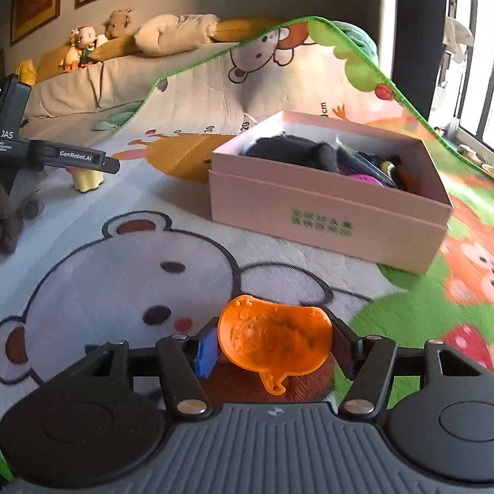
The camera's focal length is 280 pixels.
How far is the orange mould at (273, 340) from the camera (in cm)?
13.2
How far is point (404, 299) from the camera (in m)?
0.20
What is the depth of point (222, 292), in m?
0.20
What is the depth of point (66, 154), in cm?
20.8
